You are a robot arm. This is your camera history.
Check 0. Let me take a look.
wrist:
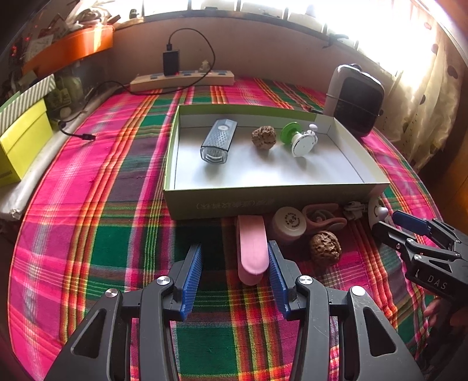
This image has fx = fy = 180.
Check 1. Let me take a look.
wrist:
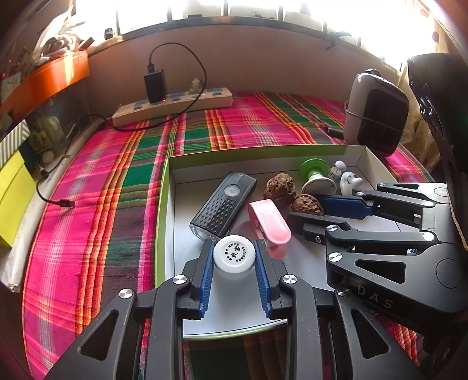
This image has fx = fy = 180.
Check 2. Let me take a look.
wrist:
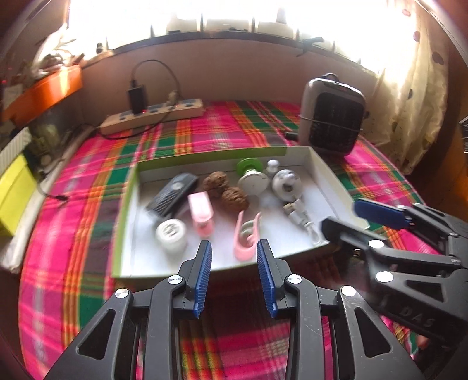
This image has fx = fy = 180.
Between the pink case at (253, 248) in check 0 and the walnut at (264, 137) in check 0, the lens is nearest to the pink case.
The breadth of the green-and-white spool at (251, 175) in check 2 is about 3.0 cm.
